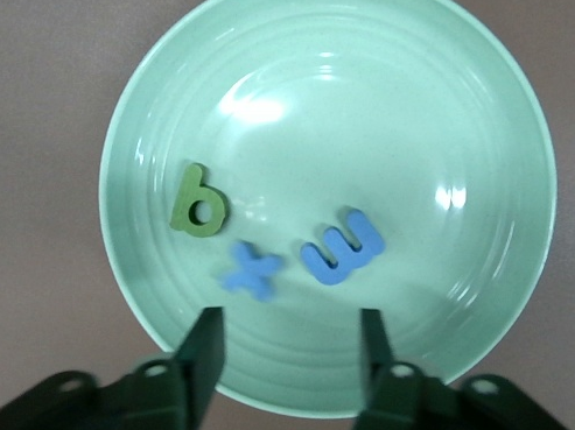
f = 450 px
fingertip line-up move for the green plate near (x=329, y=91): right by 1.5 cm, up by 9.8 cm
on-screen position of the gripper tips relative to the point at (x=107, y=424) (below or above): above
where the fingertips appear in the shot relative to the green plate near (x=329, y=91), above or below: below
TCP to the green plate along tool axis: 5.7 cm
